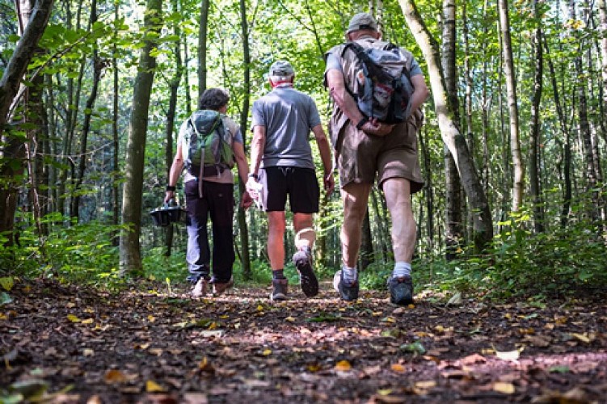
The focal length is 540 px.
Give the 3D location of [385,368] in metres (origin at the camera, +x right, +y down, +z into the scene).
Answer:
(0.37, 0.75, 2.41)

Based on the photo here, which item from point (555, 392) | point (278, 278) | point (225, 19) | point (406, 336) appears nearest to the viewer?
point (555, 392)

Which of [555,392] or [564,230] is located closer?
[555,392]

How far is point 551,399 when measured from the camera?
1.75m

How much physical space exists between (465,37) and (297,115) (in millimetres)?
10899

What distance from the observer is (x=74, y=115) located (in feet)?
55.1

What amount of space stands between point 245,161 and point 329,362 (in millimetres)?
4317

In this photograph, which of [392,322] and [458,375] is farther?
[392,322]

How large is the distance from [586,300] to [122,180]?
22.6 ft

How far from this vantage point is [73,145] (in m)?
23.8

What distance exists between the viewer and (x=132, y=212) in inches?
336

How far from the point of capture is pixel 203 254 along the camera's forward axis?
638 cm

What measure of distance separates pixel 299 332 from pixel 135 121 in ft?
21.5

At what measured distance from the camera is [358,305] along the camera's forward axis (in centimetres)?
465

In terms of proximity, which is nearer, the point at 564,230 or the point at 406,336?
the point at 406,336

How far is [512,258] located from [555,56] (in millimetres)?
15736

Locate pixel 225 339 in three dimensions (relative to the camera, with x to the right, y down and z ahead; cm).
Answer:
(-46, 82, 318)

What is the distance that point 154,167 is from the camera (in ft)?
90.9

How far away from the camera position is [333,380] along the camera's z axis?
222 centimetres

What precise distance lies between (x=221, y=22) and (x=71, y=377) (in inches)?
725

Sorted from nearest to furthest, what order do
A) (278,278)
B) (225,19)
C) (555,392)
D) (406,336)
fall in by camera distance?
(555,392) → (406,336) → (278,278) → (225,19)

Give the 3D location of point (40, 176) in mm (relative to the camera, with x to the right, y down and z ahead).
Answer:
(-4444, -429, 9047)

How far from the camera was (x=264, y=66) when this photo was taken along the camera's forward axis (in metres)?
15.9
